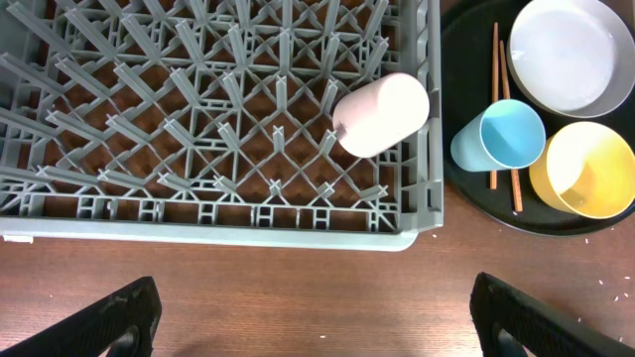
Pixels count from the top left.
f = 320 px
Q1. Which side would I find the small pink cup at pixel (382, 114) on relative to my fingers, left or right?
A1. Right.

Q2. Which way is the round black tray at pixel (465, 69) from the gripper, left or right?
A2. Right.

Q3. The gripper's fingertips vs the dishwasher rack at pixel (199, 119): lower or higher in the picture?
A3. Lower.

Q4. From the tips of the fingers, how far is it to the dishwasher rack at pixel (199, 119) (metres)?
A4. 0.344 metres.

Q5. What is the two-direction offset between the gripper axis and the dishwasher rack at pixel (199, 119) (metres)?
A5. Left 0.144 metres; down 0.035 metres.

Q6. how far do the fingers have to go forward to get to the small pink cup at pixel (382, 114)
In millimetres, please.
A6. 218 millimetres.

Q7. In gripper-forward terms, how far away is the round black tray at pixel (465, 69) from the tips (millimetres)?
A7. 394 millimetres.

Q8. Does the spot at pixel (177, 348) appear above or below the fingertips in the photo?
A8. Below.

